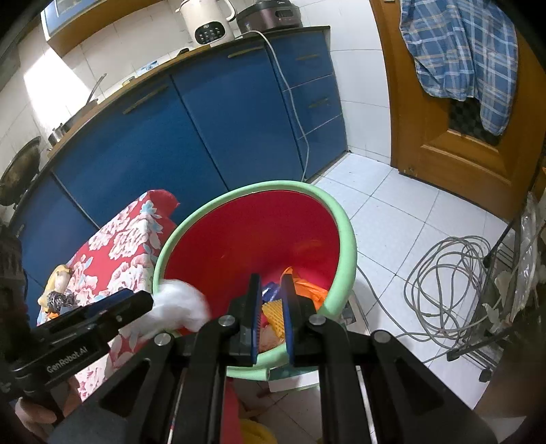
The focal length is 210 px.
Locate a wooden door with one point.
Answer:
(454, 143)

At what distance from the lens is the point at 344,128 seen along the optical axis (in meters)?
1.044

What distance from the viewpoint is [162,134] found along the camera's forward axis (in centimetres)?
53.6

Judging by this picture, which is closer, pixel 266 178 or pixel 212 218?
pixel 212 218

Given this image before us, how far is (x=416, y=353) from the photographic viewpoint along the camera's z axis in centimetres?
43.8

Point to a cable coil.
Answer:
(450, 273)

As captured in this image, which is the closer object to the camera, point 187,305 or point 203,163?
point 187,305

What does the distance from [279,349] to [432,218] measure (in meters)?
0.899

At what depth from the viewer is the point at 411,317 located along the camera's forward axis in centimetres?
51.8

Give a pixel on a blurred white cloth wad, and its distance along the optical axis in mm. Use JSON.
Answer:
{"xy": [177, 307], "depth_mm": 182}

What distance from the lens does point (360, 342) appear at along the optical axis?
6.8 centimetres

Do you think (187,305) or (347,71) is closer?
(187,305)

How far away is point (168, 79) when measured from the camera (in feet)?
1.492

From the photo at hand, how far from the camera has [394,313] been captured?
553 mm

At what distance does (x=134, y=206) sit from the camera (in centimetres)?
38.3

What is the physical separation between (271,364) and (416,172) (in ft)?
3.432

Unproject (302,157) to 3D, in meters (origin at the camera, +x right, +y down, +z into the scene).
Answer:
(0.147, -0.327, 0.951)

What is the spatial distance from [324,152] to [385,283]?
0.716m

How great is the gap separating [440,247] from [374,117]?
699 millimetres

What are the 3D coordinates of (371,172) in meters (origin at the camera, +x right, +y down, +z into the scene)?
(0.534, -0.284, 1.006)
